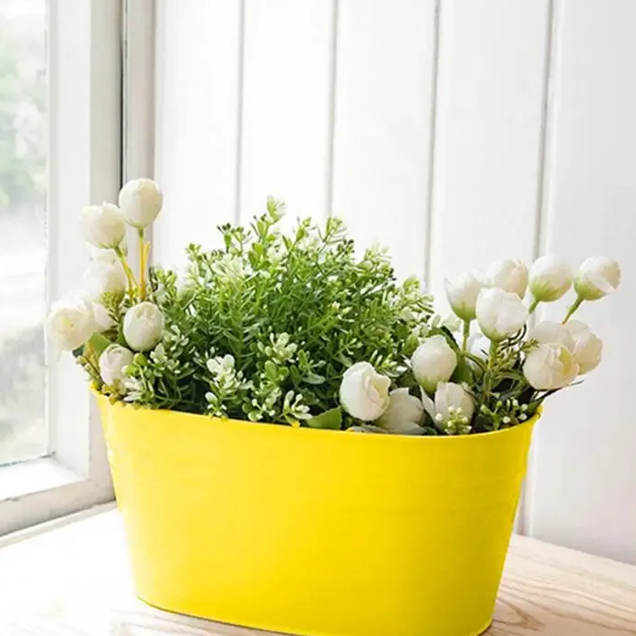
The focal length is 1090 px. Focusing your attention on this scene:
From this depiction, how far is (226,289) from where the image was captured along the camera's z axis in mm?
861

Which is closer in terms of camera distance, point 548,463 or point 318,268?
point 318,268

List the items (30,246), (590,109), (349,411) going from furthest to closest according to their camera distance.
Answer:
1. (30,246)
2. (590,109)
3. (349,411)

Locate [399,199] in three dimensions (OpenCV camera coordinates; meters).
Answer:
(0.09, -0.13, 1.18)

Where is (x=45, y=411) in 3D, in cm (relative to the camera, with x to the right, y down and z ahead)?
(-34, 11, 133)

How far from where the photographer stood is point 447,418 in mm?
817

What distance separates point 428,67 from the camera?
1.14 metres

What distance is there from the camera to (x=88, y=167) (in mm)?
1274

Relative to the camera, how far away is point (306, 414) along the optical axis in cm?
82

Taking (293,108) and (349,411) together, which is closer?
(349,411)

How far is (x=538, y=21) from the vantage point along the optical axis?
3.53 ft

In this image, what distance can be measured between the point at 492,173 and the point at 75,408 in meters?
0.57

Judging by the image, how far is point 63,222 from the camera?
129 cm

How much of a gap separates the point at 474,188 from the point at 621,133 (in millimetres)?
158

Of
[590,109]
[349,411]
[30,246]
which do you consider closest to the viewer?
[349,411]

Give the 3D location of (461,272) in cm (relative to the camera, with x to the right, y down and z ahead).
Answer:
(15, -5, 114)

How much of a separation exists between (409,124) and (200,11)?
31cm

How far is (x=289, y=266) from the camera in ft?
2.82

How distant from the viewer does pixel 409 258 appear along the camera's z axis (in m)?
1.18

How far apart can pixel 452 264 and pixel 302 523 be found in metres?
0.40

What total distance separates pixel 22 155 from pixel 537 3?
609mm

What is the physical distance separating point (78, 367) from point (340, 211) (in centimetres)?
37

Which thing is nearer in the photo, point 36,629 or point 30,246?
point 36,629
